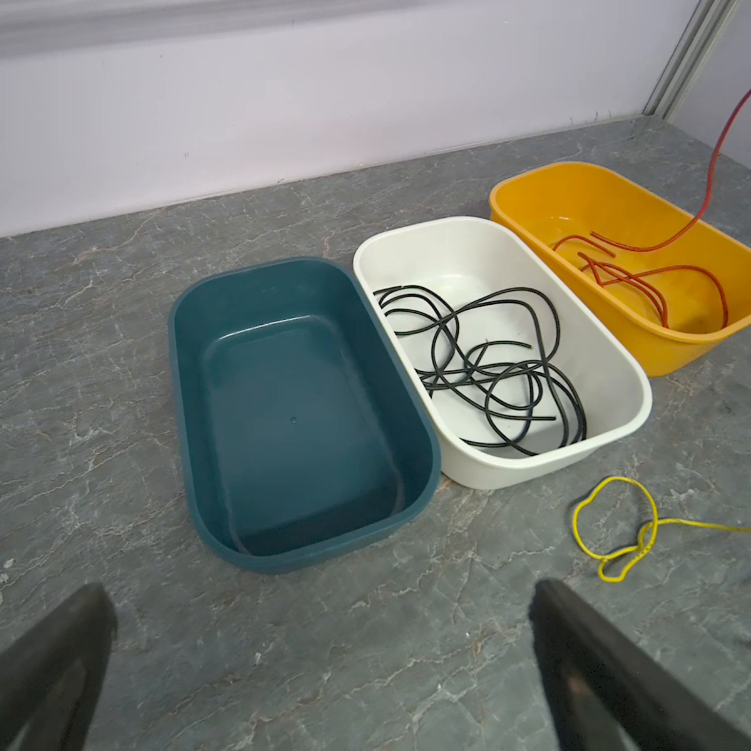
**Question:** Estimate the straight-line distance from the gripper tips to the blue tub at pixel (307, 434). (in cm) Roughly is fine.
**Answer:** 26 centimetres

**Question:** sideways offset the white bin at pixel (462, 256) vs gripper
(in cm) Roughly is fine.
**Answer:** Right by 16 centimetres

**Question:** How far back from the lens is the white bin? (in cm) Roughly is fine.
**Answer:** 45 centimetres

